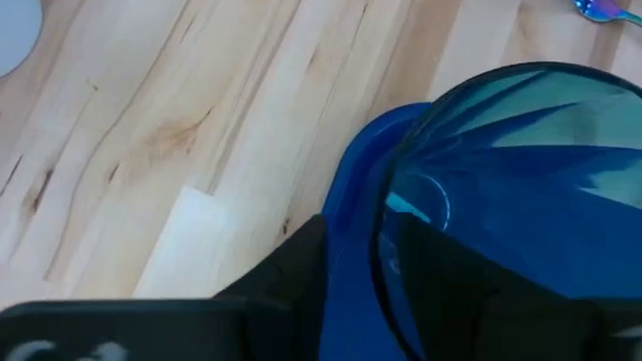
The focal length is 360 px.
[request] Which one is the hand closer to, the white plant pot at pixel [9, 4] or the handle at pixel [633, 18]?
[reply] the white plant pot
